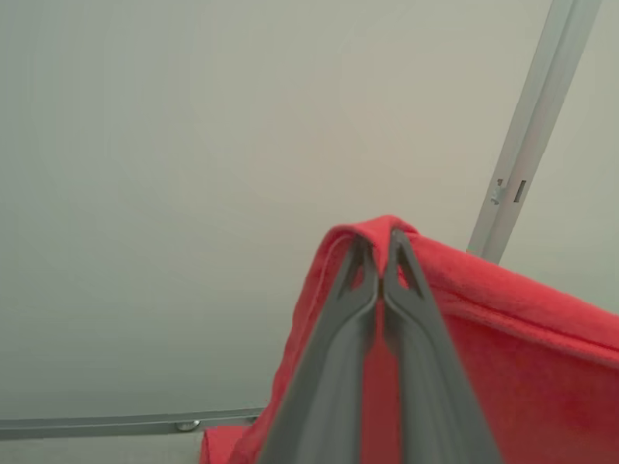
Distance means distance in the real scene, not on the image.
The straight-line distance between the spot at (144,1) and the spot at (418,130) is 0.311 m.
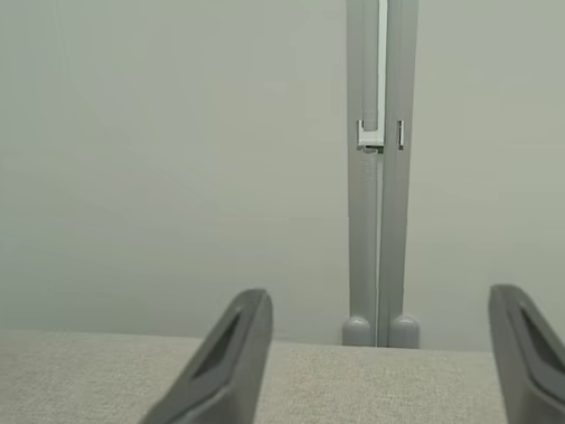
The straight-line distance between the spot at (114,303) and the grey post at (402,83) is 0.491 m.
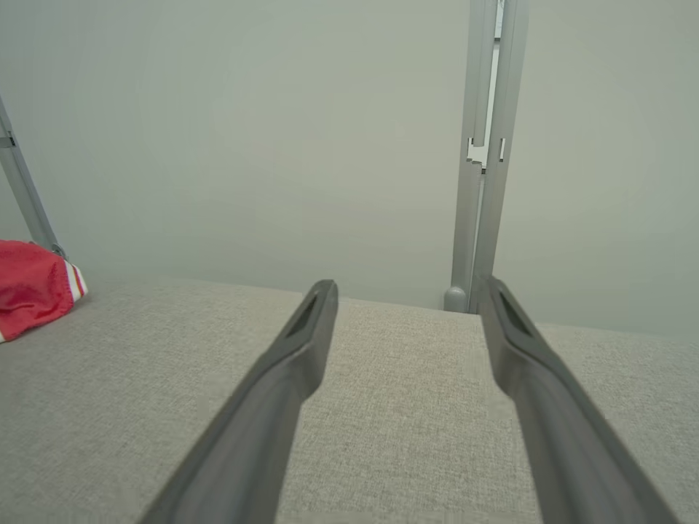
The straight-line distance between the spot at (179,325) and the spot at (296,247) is 0.381 m.
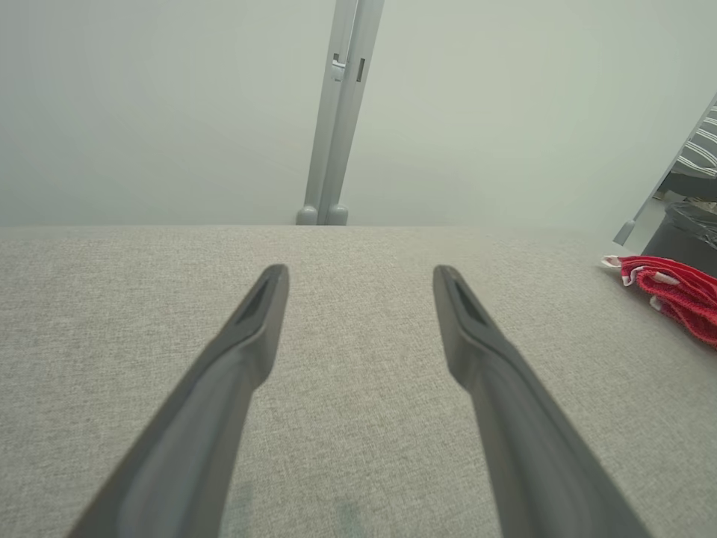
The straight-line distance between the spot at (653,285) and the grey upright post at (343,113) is 0.487 m.
